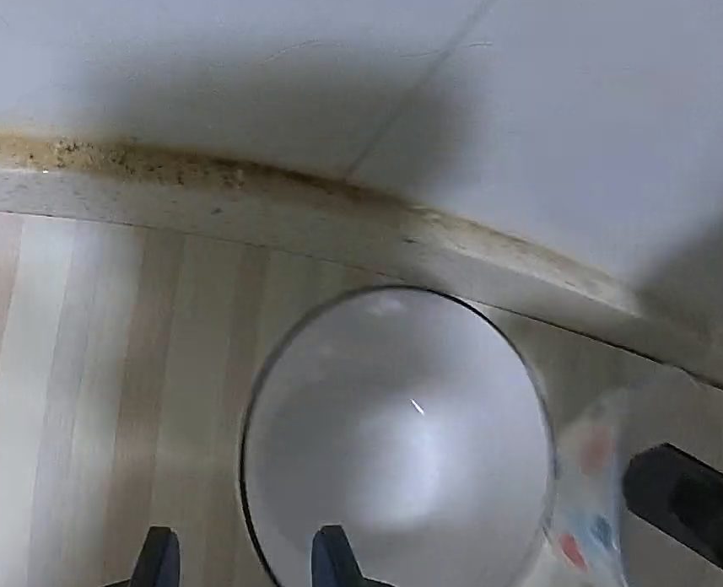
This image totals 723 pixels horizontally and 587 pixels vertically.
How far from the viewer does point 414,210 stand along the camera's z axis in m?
0.233

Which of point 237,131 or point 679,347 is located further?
point 679,347

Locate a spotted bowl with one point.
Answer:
(593, 508)

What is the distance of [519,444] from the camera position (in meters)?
0.195

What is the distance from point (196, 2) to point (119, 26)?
0.027m

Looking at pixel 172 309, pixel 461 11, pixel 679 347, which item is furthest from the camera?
pixel 679 347

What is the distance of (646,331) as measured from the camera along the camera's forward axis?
1.041 ft

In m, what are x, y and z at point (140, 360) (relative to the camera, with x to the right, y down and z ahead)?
(-0.087, 0.025, 0.192)

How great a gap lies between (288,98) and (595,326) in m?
0.230

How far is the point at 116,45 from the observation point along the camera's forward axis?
146 mm

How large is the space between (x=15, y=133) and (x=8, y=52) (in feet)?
0.138

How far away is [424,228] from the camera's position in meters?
0.234

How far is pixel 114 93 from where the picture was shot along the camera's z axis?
16.8 centimetres

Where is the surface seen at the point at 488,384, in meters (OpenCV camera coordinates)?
(0.052, 0.034, 0.203)

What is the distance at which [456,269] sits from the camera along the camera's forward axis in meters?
0.252

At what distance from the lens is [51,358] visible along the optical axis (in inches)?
6.93

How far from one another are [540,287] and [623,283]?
0.242 feet

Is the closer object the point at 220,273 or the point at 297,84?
the point at 297,84
